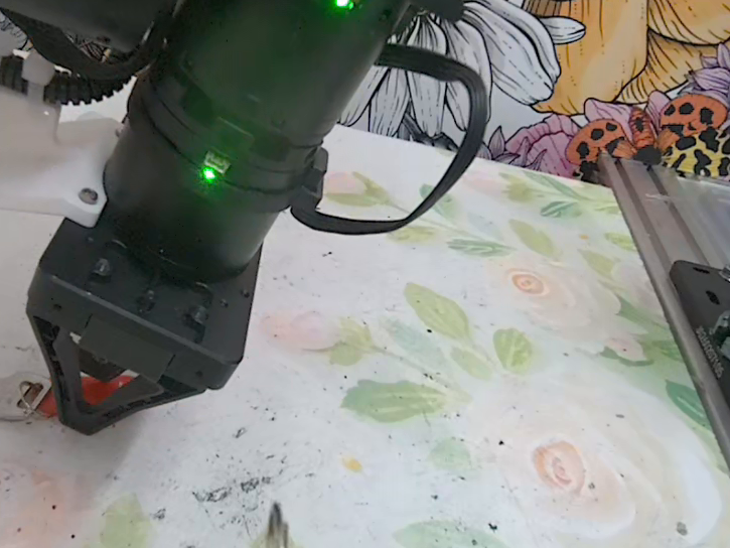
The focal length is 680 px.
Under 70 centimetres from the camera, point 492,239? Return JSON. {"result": true}
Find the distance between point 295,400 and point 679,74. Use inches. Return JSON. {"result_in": 19.8}
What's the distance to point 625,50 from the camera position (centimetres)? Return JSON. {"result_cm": 64.1}
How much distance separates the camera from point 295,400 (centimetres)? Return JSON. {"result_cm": 31.5}
